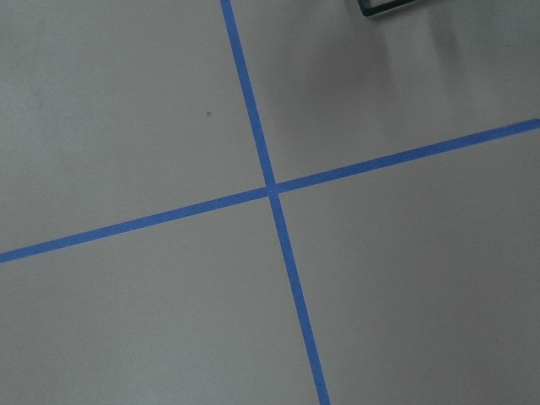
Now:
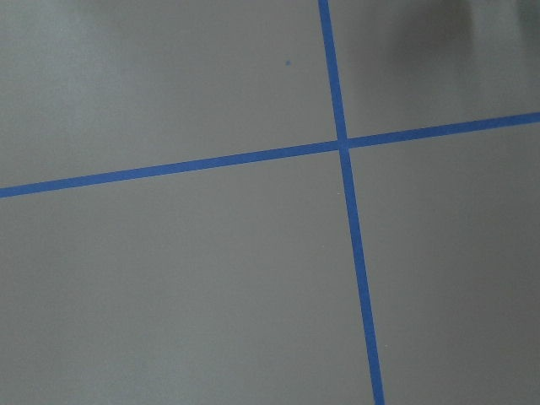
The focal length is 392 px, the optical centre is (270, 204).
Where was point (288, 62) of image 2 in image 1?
[208, 113]
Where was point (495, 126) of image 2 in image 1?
[421, 157]
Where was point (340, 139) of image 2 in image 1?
[269, 185]
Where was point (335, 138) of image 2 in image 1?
[264, 185]
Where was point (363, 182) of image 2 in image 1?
[296, 226]
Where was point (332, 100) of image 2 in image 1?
[256, 147]
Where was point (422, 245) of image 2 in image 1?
[360, 283]
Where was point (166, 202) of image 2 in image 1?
[104, 266]
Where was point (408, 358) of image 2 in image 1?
[358, 394]
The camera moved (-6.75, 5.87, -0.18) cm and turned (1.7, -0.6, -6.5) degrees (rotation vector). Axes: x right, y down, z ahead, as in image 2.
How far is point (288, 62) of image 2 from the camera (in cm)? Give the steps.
In image 1: (208, 113)
Lens distortion: small
Without the rotation = (208, 113) rotated by (-1.7, 0.6, 6.5) degrees = (223, 119)
Parallax in x = 223 − 288 = -65 px
Pixels from centre = 223 − 270 = -47 px
Depth = (focal length × move right − pixels from centre × move ahead) ÷ parallax = (392 × (-6.75) − (-47) × (-0.18)) ÷ (-65) = (-2646 − 8.46) ÷ (-65) = -2654.46 ÷ (-65) = 40.8 cm
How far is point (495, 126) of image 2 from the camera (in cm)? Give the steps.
In image 1: (421, 157)
Lens distortion: small
Without the rotation = (421, 157) rotated by (-1.7, 0.6, 6.5) degrees = (429, 186)
Parallax in x = 429 − 495 = -66 px
Pixels from centre = 429 − 270 = 159 px
Depth = (focal length × move right − pixels from centre × move ahead) ÷ parallax = (392 × (-6.75) − 159 × (-0.18)) ÷ (-66) = (-2646 − (-28.62)) ÷ (-66) = -2617.38 ÷ (-66) = 39.7 cm
